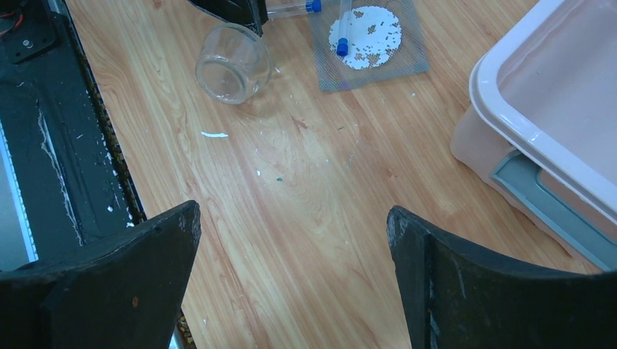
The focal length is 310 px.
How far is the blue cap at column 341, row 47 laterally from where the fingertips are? 4.6cm right
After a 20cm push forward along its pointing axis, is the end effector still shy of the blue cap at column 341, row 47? yes
